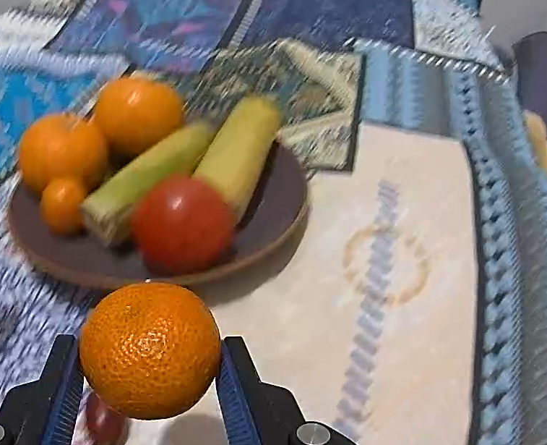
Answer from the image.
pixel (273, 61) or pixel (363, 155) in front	pixel (363, 155)
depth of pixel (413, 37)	45.8 cm
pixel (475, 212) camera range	28.9 cm
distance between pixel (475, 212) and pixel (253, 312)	17.1 cm
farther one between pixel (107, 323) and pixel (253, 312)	pixel (253, 312)
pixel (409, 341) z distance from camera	22.8 cm
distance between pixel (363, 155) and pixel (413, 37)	22.1 cm
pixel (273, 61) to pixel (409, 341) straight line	29.4 cm
